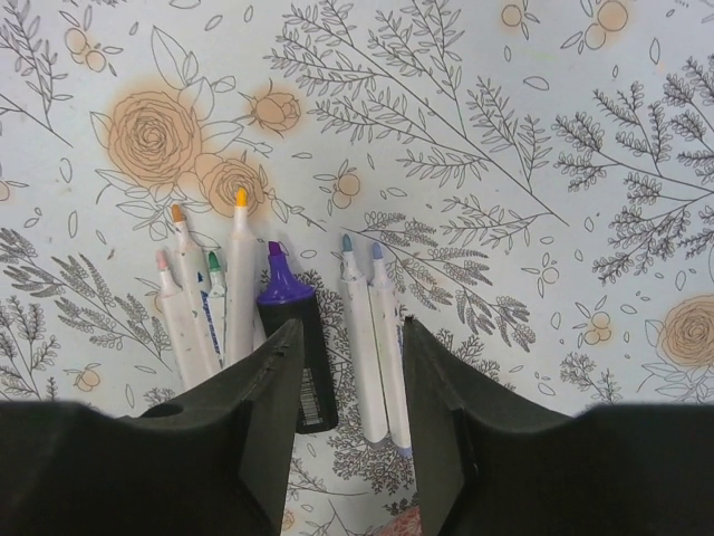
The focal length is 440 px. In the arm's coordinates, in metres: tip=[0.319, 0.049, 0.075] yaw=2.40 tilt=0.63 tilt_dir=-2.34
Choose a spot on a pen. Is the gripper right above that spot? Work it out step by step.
Pen: pixel (355, 296)
Going straight down, the gripper lands at: (352, 284)
Offset right in the image ≈ 0.002 m
Offset up in the image ≈ -0.006 m
Image right, in the arm's axes = (cos(yaw), sin(yaw)) = (cos(2.40), sin(2.40)) = (-0.737, 0.675)
Image up, in the arm's axes = (-sin(yaw), cos(yaw)) = (-0.675, -0.737)
Move = offset right · image right + offset up · image up = 0.002 · (-0.737, 0.675) + (-0.006) · (-0.675, -0.737) = (0.003, 0.006) m
Target = tip + move = (0.319, 0.049) + (0.003, 0.006) = (0.322, 0.055) m
Length of the move = √(0.003² + 0.006²) = 0.007 m
Lined up (within 0.02 m)? 0.007 < 0.02, so yes
